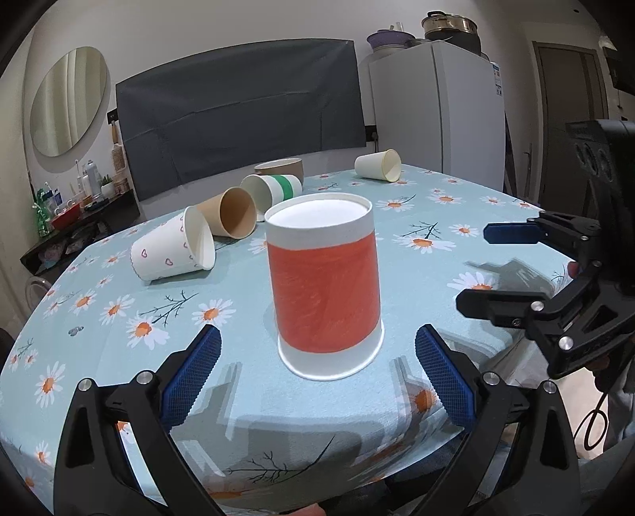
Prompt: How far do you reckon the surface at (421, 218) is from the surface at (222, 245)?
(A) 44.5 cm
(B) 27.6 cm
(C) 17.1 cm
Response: B

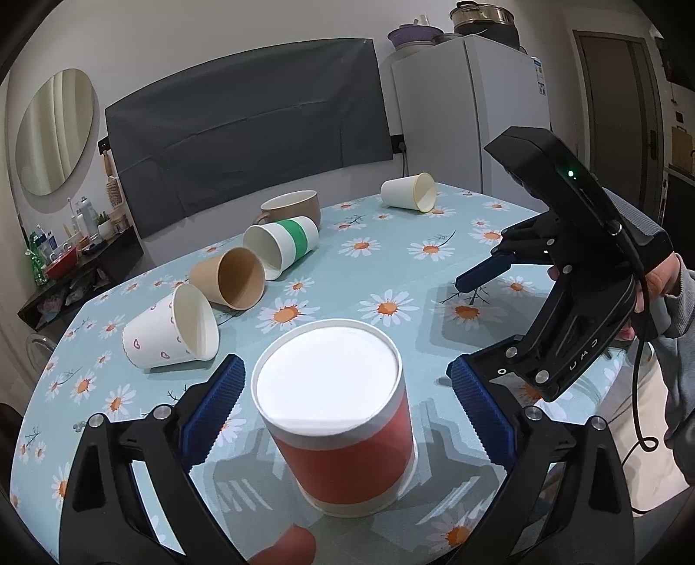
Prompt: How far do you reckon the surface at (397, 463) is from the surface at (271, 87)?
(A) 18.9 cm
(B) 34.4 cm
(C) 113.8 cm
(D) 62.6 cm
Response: C

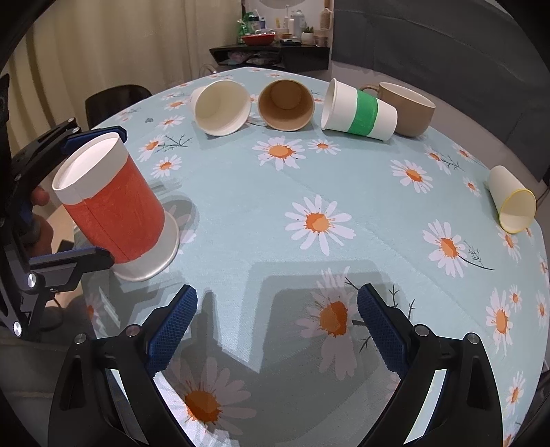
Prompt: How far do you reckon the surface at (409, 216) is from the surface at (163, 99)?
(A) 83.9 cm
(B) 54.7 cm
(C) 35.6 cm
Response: B

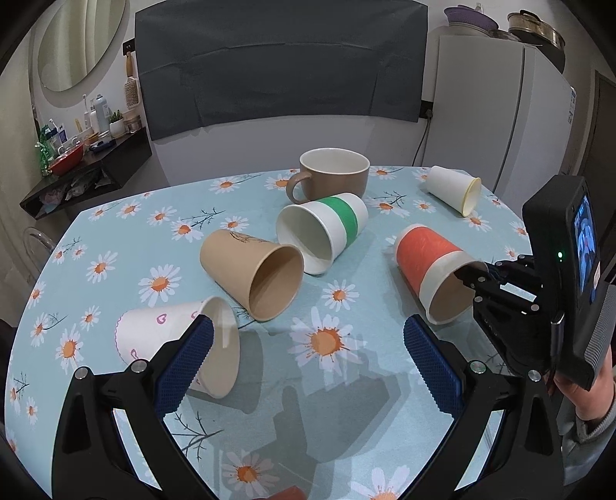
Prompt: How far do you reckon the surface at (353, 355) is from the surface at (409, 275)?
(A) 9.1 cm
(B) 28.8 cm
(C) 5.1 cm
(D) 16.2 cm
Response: A

